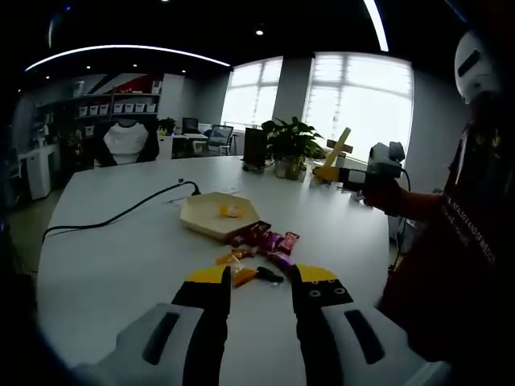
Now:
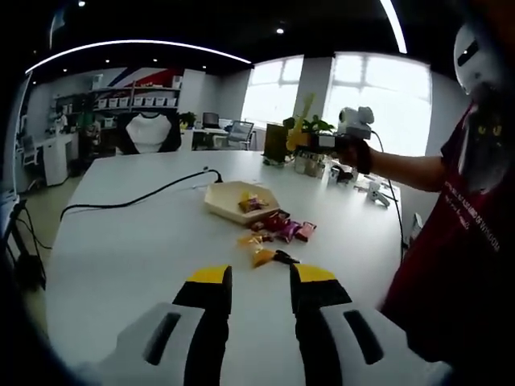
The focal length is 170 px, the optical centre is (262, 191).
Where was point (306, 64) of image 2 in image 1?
[286, 65]
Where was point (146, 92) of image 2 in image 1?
[126, 98]
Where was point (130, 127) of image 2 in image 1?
[108, 137]
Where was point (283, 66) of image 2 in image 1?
[262, 68]
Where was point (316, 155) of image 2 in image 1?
[297, 158]
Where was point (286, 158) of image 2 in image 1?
[266, 161]
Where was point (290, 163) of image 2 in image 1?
[270, 167]
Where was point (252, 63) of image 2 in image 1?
[231, 65]
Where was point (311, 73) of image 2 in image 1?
[290, 74]
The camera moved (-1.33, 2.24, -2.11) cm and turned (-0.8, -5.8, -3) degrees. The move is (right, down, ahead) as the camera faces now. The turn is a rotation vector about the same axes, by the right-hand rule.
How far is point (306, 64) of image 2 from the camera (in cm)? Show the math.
Same point in image 1: (286, 65)
Lens distortion: too large to triangulate
Depth ≈ 238.2 cm
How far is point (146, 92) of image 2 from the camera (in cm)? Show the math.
Same point in image 1: (126, 98)
Lens distortion: too large to triangulate
Depth ≈ 312.0 cm
